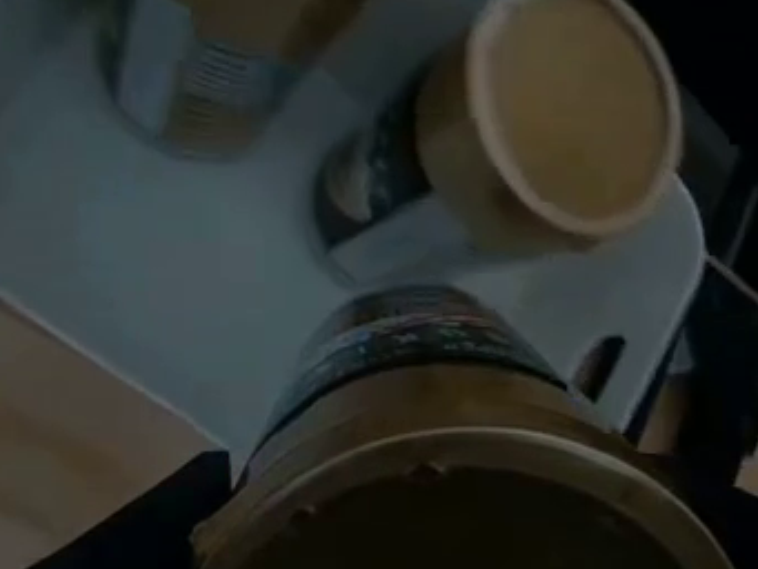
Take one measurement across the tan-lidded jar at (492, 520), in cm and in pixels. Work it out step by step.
True size ≈ 4.9 cm
Edge pixels: (207, 520), (699, 520)
Size in pixels = 699 - 207 = 492 px
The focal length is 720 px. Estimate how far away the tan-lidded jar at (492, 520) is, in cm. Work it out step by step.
Depth = focal length * true size / size in pixels = 720 * 4.9 / 492 = 7.2 cm
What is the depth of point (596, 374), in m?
0.234
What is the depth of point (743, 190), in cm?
158.6
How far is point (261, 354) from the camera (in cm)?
24.0
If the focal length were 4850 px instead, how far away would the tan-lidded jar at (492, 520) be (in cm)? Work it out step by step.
Depth = focal length * true size / size in pixels = 4850 * 4.9 / 492 = 48.3 cm
